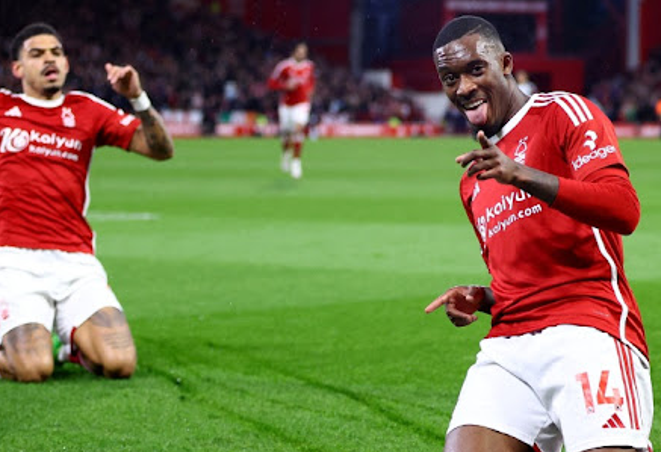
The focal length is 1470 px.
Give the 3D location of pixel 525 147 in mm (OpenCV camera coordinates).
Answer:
(675, -272, 5058)

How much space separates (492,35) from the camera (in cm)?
503

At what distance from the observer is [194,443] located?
20.3 ft

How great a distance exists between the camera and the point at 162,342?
899cm

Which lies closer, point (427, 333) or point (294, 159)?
point (427, 333)

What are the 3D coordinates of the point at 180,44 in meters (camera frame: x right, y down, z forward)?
(-5.85, -7.11, 57.84)

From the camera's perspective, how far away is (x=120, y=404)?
23.4 feet

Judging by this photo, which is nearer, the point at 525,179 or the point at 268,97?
the point at 525,179

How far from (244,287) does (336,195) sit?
10.4 metres

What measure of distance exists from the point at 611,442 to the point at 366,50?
7314 cm

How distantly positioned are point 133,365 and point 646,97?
52420 mm

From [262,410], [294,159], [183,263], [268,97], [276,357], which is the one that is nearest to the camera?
[262,410]

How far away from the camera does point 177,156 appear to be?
3566 centimetres

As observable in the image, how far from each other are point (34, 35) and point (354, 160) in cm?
2576

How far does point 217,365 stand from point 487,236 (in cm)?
313

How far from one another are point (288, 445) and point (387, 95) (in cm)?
5397

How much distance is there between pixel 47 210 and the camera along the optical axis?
27.5 ft

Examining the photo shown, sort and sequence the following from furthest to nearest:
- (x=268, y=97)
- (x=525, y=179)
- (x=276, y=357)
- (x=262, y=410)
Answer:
(x=268, y=97) → (x=276, y=357) → (x=262, y=410) → (x=525, y=179)

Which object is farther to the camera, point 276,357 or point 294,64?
point 294,64

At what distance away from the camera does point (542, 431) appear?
5.12 metres

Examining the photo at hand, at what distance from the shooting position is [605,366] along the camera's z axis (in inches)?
194

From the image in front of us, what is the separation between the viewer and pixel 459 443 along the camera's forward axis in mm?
5023

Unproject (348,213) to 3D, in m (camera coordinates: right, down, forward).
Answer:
(0.23, -0.15, 18.54)
